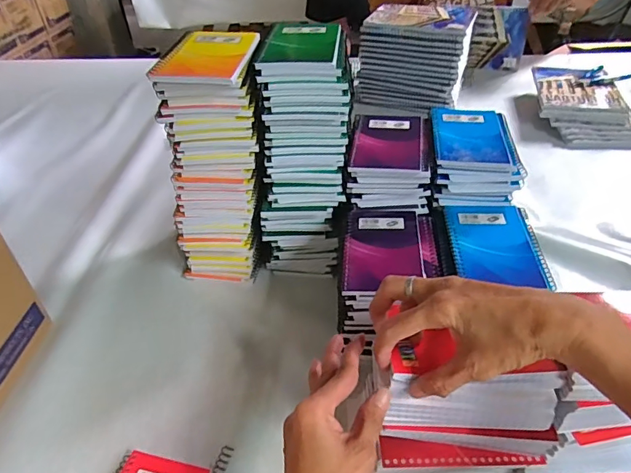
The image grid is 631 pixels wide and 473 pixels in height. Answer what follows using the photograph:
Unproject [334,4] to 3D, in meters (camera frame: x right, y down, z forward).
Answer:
(0.101, -1.214, 2.377)

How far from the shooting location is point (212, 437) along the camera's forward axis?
1.449 feet

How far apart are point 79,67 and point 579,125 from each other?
49.87 inches

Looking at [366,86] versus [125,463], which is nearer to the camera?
[125,463]

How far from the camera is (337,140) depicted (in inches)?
19.35

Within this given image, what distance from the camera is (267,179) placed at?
528 mm

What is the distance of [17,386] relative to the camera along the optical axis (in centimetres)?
48.3

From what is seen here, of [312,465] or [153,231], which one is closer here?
[312,465]

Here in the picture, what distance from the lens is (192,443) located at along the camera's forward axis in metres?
0.44

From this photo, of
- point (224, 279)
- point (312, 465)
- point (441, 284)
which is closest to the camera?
point (312, 465)

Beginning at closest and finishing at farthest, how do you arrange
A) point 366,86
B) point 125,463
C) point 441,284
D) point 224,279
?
point 441,284
point 125,463
point 224,279
point 366,86

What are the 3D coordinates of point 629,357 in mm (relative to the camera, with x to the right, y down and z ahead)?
(179, 69, 259)

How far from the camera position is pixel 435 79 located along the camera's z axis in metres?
0.92

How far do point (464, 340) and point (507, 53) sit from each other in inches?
41.00

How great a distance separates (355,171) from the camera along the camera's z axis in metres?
0.52

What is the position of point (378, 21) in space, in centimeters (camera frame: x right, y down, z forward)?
(12.6, -42.9, 90.7)

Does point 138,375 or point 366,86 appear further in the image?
point 366,86

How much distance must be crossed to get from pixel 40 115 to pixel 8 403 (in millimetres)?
802

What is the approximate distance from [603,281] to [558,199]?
0.628 feet

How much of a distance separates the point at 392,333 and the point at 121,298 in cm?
40.9

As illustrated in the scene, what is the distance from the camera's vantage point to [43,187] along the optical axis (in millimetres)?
826

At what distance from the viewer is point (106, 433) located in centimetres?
45.1

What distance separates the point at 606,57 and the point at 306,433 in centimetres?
127.5
